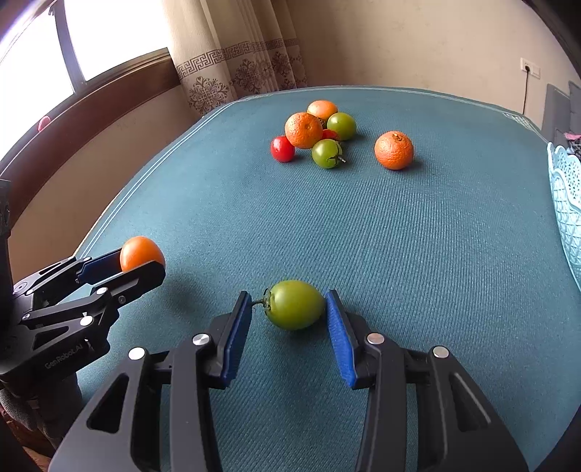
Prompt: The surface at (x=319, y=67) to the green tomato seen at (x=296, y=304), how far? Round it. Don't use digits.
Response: One hundred fifty centimetres

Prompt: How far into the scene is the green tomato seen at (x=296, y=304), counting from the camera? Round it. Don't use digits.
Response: Eleven centimetres

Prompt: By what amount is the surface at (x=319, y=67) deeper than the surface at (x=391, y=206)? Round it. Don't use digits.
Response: Ninety-two centimetres

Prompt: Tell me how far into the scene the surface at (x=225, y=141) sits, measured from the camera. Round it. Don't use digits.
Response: Thirty-one centimetres

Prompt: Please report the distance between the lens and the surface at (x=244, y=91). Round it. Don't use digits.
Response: Sixty-eight centimetres

